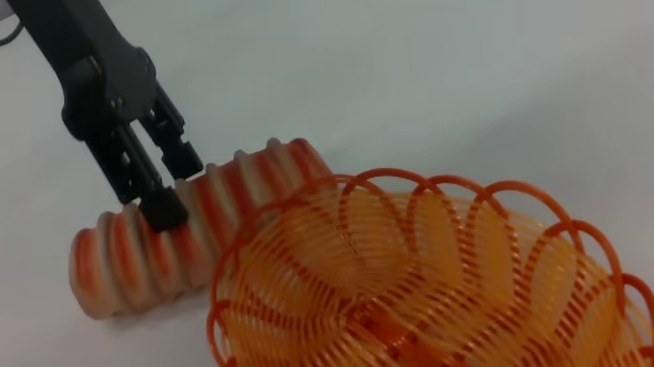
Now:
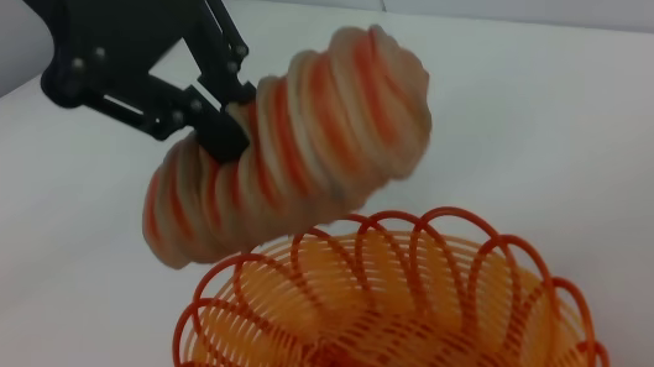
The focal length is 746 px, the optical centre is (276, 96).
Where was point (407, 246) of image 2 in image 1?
[465, 215]
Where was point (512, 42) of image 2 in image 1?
[595, 6]
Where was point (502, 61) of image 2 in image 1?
[582, 25]
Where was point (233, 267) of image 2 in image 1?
[278, 210]
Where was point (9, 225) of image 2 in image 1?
[52, 129]
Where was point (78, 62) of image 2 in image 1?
moved
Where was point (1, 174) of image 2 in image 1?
[48, 77]
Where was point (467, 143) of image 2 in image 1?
[535, 110]
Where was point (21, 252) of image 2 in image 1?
[62, 159]
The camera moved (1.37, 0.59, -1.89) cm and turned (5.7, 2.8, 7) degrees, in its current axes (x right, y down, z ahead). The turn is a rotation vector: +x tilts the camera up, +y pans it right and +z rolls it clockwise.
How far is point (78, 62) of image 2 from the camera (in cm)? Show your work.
Match in image 1: it moved, so can't triangulate
Depth ≈ 25.6 cm
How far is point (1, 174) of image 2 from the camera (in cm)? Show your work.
Match in image 1: (48, 77)
Lens distortion: small
With the camera's turn undone = (48, 77) rotated by (-5.7, -2.8, -7) degrees = (10, 182)
Disparity in x = 10 - 1 = 9 px, too small to triangulate
Depth ≈ 69.3 cm
